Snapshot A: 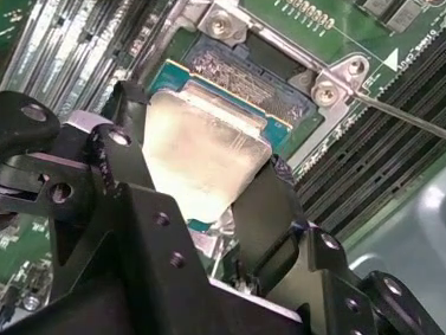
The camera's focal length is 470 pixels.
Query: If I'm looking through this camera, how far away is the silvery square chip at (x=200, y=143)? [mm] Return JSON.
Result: {"answer_mm": 144}
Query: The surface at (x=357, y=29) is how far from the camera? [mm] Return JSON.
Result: {"answer_mm": 165}
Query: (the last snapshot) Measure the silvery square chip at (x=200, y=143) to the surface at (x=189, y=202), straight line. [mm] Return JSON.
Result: {"answer_mm": 24}
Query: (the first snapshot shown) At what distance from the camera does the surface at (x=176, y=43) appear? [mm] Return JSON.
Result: {"answer_mm": 160}
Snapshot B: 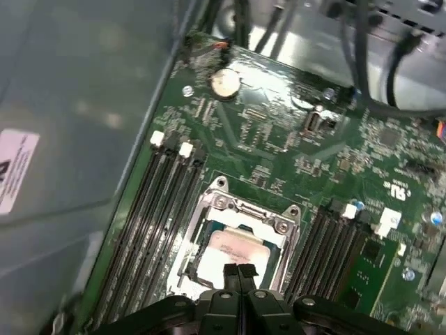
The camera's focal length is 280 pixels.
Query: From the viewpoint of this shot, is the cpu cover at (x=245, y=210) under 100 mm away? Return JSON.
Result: {"answer": false}
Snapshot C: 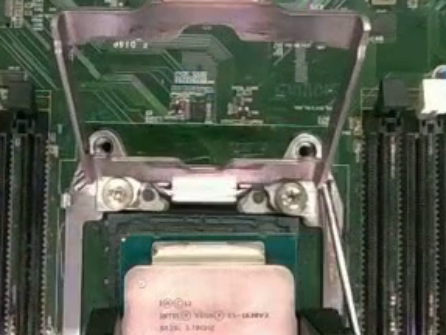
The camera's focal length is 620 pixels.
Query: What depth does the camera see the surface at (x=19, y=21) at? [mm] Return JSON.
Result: {"answer_mm": 168}
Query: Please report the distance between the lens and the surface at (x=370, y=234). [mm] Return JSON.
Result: {"answer_mm": 174}
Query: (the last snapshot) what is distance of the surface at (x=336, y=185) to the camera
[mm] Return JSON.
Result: {"answer_mm": 174}
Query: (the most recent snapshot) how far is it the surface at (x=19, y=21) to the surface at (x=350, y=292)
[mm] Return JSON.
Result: {"answer_mm": 119}
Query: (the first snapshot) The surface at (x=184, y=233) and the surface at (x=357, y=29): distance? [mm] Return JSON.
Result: {"answer_mm": 112}
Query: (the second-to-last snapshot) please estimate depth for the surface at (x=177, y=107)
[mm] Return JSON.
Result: {"answer_mm": 199}
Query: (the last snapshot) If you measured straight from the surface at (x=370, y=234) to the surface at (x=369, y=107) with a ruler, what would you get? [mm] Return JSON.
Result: {"answer_mm": 35}
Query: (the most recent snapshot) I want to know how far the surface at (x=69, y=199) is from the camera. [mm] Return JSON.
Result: {"answer_mm": 168}
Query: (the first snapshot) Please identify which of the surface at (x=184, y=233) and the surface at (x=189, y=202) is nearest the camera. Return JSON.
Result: {"answer": "surface at (x=184, y=233)"}
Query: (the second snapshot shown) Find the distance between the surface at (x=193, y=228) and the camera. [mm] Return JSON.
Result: {"answer_mm": 196}
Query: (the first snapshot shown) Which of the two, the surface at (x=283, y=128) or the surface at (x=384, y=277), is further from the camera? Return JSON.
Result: {"answer": "surface at (x=283, y=128)"}
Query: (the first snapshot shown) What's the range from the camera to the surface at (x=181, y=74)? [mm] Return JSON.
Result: {"answer_mm": 136}
